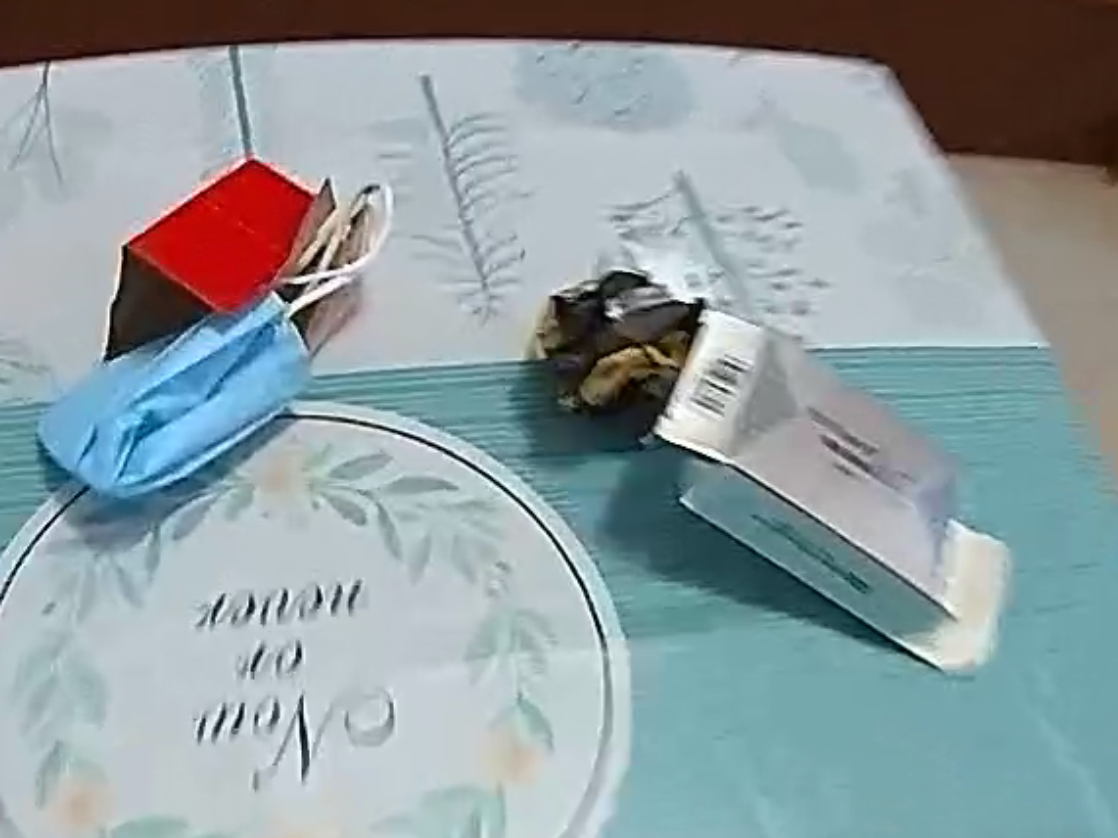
Question: What's your best estimate of how long the blue mask is? In inches, please.
Answer: The maximum extent of the blue mask is roughly 3.6 inches.

